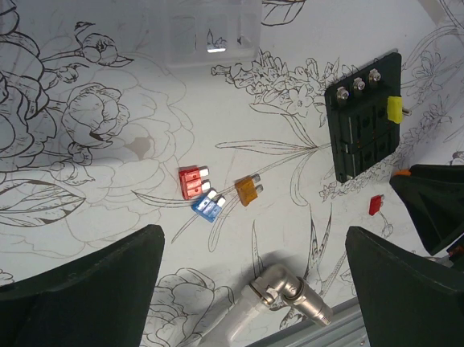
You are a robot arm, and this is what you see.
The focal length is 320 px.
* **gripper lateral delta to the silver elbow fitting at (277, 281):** 23 mm right.
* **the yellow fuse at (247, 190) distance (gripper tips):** 73 mm.
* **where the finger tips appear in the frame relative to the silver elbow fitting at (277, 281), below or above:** Above.
